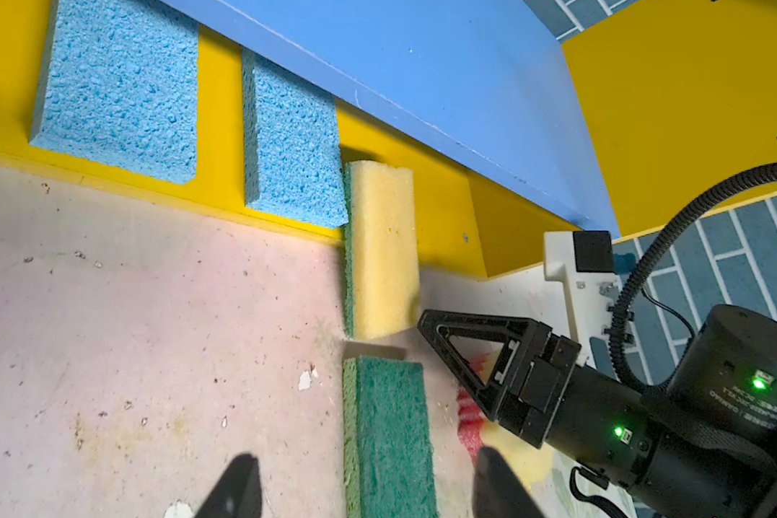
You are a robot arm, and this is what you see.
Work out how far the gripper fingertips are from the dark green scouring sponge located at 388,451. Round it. 24 cm.
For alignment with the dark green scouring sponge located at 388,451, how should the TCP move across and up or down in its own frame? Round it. 2 cm to the right and 19 cm down.
